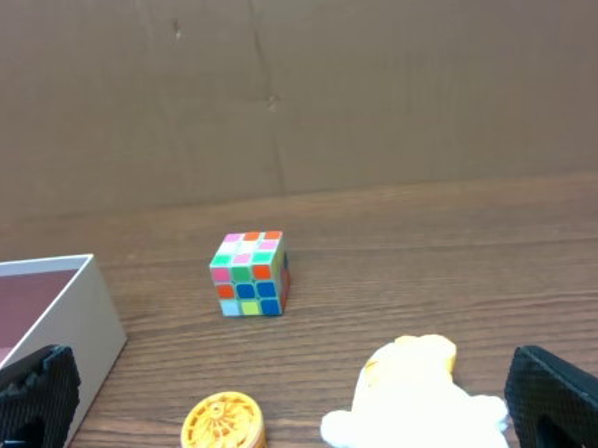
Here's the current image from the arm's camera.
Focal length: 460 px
Carrying the colour-tiled puzzle cube at (248, 268) to the white duck toy means a horizontal move to the right in the frame.
Along the image's vertical axis, the yellow disc is displaced from the colour-tiled puzzle cube at (248, 268) in this direction: down.
Left/right direction to push the white duck toy to the yellow disc: left.
Along the image's vertical axis, the white duck toy is displaced from the colour-tiled puzzle cube at (248, 268) in this direction: down.
toward the white duck toy, the camera-relative depth direction for the colour-tiled puzzle cube at (248, 268): closer
